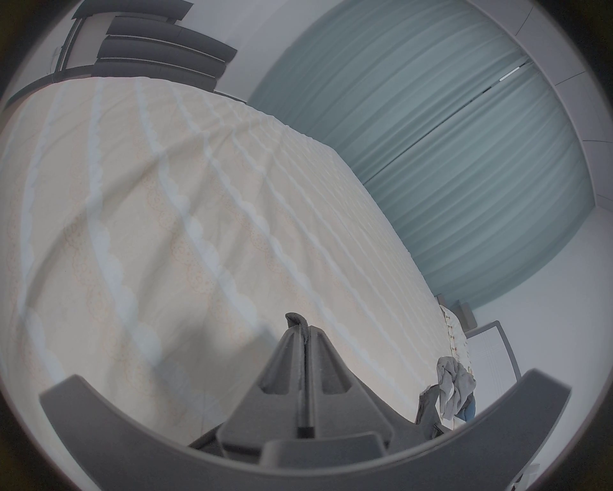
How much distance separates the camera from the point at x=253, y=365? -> The depth is 4.5 in.
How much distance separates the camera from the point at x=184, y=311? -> The depth is 3.9 in.
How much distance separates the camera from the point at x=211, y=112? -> The depth is 10.0 in.
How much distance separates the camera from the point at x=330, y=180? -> The depth is 21.6 in.
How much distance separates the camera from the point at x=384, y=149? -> The depth is 46.0 in.
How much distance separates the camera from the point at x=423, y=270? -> The depth is 52.6 in.
